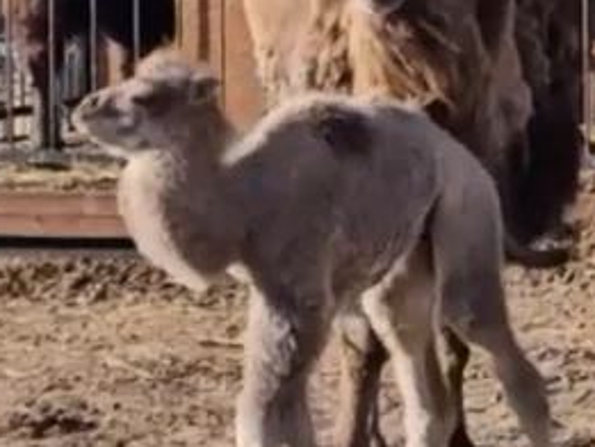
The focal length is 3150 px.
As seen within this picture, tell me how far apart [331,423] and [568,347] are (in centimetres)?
180

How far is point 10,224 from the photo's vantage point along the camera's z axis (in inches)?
472

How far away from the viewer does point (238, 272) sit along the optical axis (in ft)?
20.2

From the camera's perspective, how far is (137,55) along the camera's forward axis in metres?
13.0

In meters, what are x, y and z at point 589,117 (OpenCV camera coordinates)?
(1.26, -0.46, 13.61)

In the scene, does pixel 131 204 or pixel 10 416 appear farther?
pixel 10 416

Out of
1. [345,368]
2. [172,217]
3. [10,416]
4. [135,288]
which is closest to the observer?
[172,217]

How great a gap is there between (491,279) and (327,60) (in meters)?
1.01

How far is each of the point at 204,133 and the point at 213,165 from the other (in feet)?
0.21

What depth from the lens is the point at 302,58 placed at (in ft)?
24.4

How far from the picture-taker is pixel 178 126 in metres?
5.94

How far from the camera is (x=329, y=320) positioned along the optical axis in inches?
245

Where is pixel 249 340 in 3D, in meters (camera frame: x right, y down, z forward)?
(-0.09, 0.23, 6.22)

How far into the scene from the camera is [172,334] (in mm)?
10472

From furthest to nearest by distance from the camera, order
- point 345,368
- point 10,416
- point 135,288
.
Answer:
point 135,288, point 10,416, point 345,368

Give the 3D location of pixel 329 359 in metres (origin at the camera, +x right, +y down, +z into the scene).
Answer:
(0.09, 0.40, 9.36)

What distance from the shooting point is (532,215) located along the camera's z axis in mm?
7617

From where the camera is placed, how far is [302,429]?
20.3 feet

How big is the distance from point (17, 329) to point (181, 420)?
2.11 metres

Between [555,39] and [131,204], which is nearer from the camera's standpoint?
[131,204]

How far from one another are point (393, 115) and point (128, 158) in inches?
29.2

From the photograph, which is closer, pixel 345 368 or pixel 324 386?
pixel 345 368

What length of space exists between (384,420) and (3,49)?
6574 millimetres
